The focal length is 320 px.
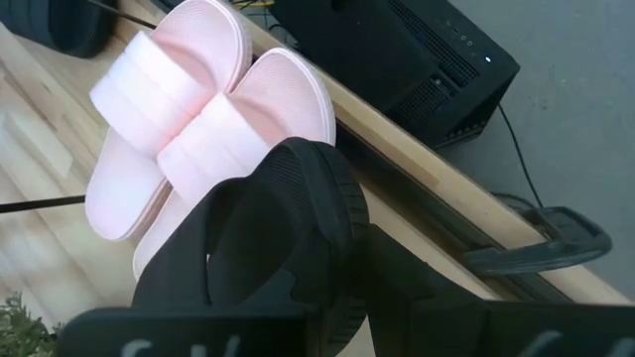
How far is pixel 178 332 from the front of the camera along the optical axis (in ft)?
0.115

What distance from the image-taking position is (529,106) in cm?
95.0

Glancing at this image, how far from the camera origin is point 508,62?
0.548 meters

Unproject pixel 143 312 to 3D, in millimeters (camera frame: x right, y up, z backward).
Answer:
(-19, -14, -35)

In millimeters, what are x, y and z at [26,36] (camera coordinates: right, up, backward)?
(-359, 180, -399)

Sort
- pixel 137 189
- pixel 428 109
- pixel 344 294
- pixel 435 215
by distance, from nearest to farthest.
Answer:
pixel 344 294, pixel 435 215, pixel 137 189, pixel 428 109

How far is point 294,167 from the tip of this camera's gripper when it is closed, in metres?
0.036

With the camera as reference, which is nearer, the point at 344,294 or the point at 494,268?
the point at 344,294

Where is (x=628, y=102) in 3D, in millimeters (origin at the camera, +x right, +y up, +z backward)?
(840, 210, -859)

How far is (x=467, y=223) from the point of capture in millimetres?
239

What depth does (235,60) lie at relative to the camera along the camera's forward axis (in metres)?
0.237

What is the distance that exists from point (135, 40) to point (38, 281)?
19.48 inches

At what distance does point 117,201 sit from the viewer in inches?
12.10

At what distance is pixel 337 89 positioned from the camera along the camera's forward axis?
287mm

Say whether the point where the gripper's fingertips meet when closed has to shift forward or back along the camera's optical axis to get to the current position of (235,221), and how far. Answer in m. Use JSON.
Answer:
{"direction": "forward", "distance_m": 0.047}

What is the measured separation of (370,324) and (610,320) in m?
0.061

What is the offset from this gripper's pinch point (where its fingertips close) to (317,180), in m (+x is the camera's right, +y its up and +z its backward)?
(-0.010, 0.018, -0.003)

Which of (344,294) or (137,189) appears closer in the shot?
(344,294)

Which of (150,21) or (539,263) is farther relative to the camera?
(150,21)

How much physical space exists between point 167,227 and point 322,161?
21.4 centimetres

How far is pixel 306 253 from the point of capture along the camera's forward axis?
82 millimetres

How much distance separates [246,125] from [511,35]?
1.048m

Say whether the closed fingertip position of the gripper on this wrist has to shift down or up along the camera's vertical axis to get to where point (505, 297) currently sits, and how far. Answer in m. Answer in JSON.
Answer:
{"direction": "down", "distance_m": 0.064}

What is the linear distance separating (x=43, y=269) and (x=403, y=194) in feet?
1.912

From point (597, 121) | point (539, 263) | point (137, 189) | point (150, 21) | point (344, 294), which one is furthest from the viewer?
point (597, 121)

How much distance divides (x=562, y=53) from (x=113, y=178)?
44.81 inches

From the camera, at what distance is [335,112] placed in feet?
0.940
